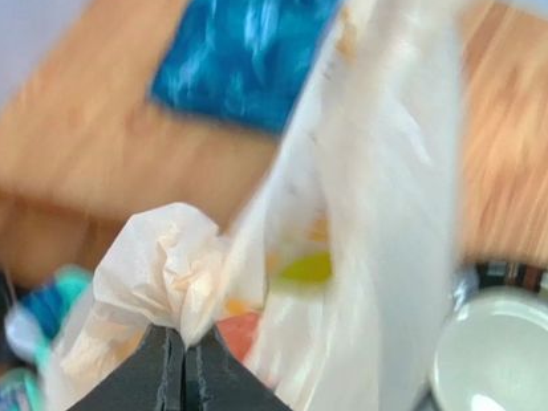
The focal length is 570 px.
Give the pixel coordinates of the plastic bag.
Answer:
(376, 187)

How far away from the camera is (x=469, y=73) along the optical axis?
27.25 inches

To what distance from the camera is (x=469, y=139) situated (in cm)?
65.9

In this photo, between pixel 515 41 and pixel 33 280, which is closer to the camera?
pixel 33 280

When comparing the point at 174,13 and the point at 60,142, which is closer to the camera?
the point at 60,142

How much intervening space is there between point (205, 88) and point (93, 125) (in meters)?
0.132

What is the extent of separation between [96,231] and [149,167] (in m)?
0.092

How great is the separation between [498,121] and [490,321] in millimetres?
226

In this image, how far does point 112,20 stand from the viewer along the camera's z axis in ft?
2.257

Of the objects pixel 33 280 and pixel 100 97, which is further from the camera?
pixel 100 97

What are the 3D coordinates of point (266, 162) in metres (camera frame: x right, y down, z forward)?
(-0.011, -0.046, 0.629)

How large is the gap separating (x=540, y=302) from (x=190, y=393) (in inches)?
22.11

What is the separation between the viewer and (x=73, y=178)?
605 millimetres

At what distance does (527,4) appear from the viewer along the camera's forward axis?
0.736 metres

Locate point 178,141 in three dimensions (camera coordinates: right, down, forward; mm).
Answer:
(-107, -71, 632)

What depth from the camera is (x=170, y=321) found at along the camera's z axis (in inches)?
4.97

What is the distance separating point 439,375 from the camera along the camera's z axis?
54.8 centimetres

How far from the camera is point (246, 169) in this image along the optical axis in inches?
24.62
